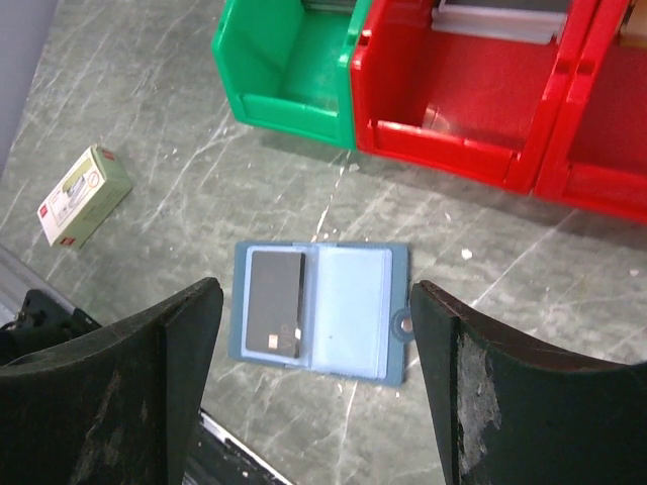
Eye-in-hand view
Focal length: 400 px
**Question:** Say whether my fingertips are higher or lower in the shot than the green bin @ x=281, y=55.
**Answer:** lower

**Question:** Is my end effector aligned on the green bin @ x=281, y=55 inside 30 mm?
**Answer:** no

